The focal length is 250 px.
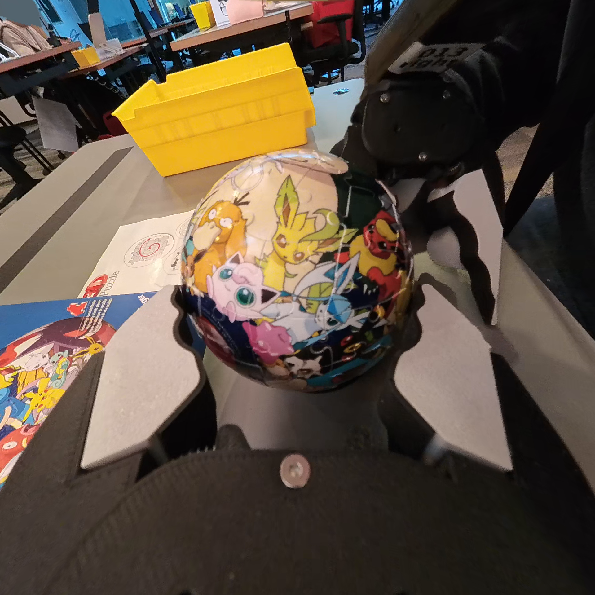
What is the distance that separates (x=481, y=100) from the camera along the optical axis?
0.213 meters

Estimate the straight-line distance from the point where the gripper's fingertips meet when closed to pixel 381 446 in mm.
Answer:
111

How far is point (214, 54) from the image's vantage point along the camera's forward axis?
1.462m

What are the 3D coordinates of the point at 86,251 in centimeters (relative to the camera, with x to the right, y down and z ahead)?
(-28.9, -6.4, 34.2)

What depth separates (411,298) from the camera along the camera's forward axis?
120mm

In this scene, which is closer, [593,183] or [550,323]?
[550,323]

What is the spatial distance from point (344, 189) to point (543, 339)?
18.1 centimetres

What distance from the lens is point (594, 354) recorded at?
0.521 ft

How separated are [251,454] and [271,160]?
0.324ft

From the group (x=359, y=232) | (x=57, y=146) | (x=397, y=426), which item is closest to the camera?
(x=397, y=426)

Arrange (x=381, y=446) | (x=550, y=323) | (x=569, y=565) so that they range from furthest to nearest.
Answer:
(x=550, y=323)
(x=381, y=446)
(x=569, y=565)

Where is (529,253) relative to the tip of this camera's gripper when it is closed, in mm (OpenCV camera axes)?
(270, -41, 149)

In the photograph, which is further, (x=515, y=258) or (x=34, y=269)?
(x=34, y=269)

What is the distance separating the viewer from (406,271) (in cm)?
10.6

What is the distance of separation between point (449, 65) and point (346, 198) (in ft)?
0.432

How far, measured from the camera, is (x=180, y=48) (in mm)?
1328

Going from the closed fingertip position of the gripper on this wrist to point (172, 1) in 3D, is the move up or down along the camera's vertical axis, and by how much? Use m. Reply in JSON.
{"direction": "up", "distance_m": 5.304}

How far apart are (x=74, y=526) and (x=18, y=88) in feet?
8.886

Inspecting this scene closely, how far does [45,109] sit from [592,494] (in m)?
3.966

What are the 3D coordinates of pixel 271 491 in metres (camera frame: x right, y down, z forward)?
(-0.005, 0.036, 0.046)

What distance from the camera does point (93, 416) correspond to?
2.46 inches

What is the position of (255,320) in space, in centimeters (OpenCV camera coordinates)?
(-1.6, 0.8, 9.3)

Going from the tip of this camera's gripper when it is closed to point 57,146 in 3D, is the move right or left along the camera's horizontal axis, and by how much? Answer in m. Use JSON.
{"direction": "left", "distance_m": 2.529}

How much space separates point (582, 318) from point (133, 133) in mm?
623

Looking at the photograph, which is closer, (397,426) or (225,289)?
(397,426)

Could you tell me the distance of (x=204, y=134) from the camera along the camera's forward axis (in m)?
0.397

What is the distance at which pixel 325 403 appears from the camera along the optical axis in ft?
0.556
